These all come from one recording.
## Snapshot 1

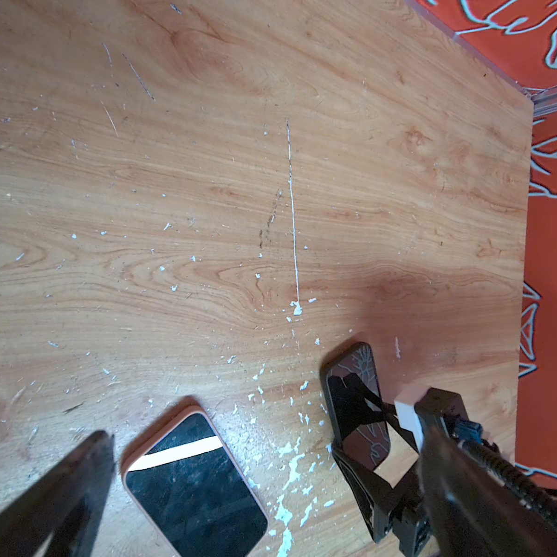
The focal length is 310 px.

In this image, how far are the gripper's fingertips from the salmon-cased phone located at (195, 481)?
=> I'd put it at 0.21 m.
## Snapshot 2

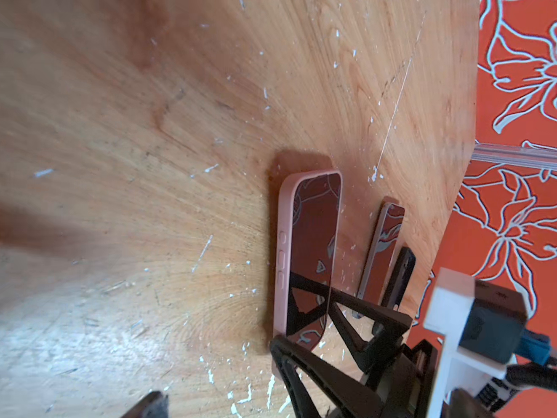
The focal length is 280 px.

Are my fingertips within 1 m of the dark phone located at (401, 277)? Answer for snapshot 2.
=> Yes
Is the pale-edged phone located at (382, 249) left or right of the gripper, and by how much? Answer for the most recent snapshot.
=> Just about 0.11 m right.
